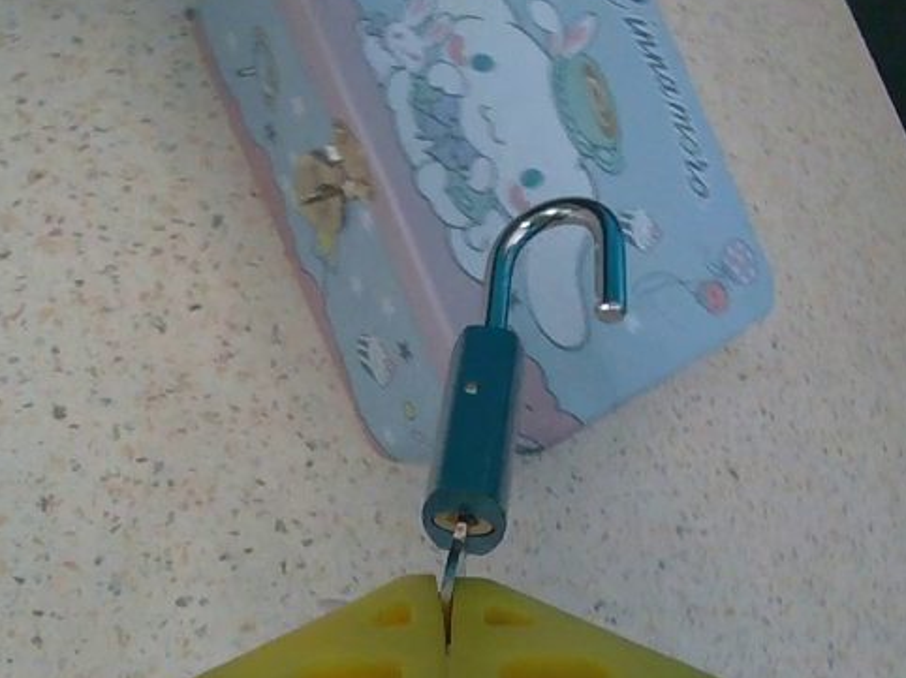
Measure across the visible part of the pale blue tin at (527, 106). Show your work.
Physical size ≈ 14.2 cm
Edge pixels: (276, 214), (674, 44)
Size in the image = √((674 - 276)² + (214 - 44)²) = 433 px
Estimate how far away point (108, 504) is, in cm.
20.1
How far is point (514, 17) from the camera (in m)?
0.211
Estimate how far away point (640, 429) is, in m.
0.306
